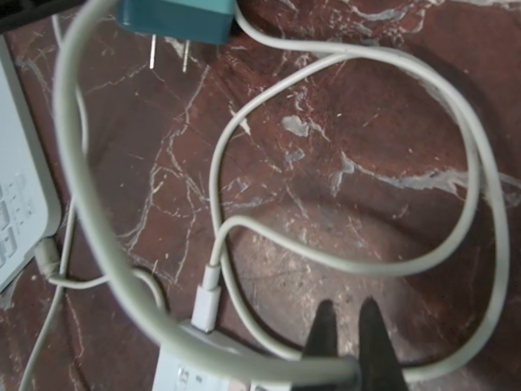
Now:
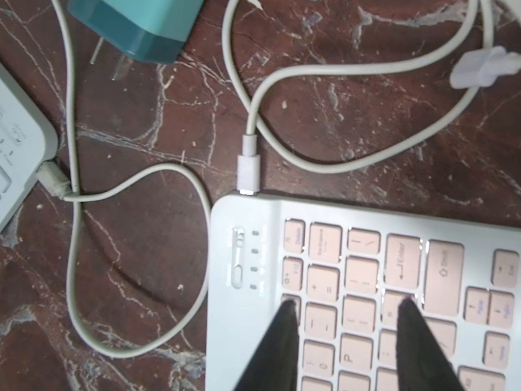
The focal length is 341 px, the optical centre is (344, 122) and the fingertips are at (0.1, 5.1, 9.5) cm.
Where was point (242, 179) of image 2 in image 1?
[197, 313]
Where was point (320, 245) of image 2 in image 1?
out of view
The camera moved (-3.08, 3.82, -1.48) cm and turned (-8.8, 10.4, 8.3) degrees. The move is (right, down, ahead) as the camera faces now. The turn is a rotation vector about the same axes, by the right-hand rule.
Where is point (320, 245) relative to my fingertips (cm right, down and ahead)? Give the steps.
In image 1: out of view, so can't triangulate
Estimated depth ≈ 15.1 cm
Right of the camera ≈ -1.1 cm
Down from the camera ≈ 5.1 cm
From the fingertips = (right, down, depth) − fingertips = (-1.1, 5.1, 15.1) − (0.1, 5.1, 9.5) = (-1.2, 0.0, 5.6) cm
Would the fingertips close on that exact spot? no
